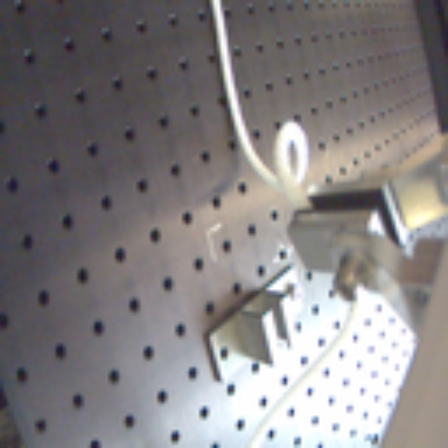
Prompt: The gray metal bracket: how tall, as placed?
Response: 1.1 inches

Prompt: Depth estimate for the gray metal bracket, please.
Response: 9.6 inches

